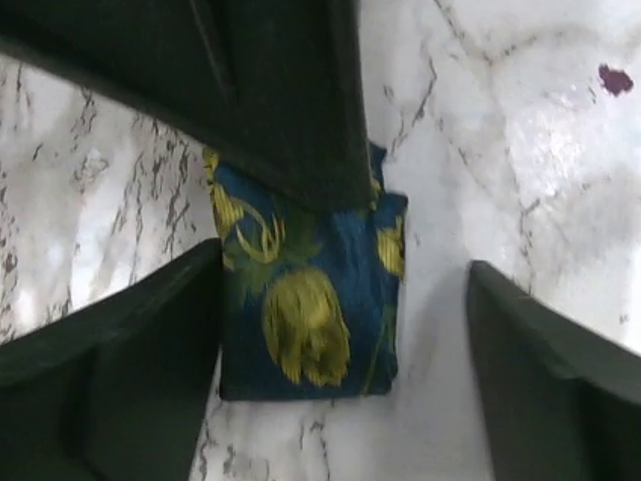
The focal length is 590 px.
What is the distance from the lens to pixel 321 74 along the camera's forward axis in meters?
0.103

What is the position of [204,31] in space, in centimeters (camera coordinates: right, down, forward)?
(-1.9, -3.4, 9.5)

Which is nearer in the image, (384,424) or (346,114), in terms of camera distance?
(346,114)

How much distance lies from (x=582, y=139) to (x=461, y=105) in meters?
0.033

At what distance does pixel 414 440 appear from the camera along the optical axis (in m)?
0.153

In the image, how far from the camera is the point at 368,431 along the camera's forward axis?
0.154m

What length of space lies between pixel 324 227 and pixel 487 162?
5.4 cm

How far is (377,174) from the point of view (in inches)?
5.70

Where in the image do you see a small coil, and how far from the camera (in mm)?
(309, 294), 124 mm

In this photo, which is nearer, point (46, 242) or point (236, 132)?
point (236, 132)

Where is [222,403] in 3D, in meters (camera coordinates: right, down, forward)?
(-0.025, 0.041, 0.157)

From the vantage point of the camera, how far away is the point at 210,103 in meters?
0.106

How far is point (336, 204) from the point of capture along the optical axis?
12.3cm

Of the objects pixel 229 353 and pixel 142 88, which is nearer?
pixel 142 88

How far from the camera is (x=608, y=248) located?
14.9cm

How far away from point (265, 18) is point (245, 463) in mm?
112

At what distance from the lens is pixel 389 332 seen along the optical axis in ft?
0.430

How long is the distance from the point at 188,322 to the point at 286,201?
3.2 cm
